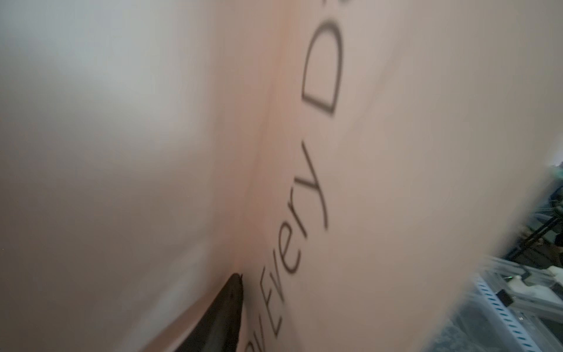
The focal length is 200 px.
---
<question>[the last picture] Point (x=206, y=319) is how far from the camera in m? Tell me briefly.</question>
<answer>Roughly 0.07 m from the viewpoint.</answer>
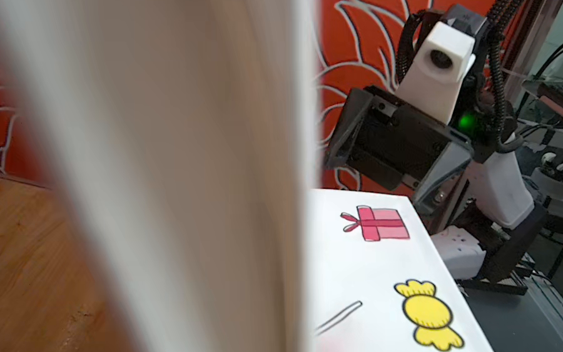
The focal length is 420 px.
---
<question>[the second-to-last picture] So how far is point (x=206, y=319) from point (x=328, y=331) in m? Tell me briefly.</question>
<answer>0.04 m or so.</answer>
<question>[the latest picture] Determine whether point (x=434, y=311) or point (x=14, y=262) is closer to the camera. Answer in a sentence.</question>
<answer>Point (x=434, y=311) is in front.</answer>
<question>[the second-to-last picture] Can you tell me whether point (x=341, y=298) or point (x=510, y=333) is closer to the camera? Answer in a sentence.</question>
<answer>Point (x=341, y=298) is in front.</answer>
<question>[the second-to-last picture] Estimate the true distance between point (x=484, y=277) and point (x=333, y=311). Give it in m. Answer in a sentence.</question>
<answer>It's about 0.74 m.</answer>
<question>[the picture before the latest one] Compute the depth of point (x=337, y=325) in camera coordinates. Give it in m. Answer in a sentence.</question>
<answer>The camera is 0.07 m from point (x=337, y=325).</answer>
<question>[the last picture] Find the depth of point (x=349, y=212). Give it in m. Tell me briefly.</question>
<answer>0.20 m or so.</answer>
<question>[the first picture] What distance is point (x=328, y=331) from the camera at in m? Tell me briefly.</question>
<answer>Roughly 0.06 m from the viewpoint.</answer>
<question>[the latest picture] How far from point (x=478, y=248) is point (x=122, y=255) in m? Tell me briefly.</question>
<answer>Around 0.66 m, point to point.</answer>
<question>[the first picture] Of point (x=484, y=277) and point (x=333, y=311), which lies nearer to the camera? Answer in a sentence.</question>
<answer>Pretty sure it's point (x=333, y=311).</answer>
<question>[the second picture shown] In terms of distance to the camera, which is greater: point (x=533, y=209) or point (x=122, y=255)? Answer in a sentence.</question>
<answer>Point (x=533, y=209) is farther.</answer>
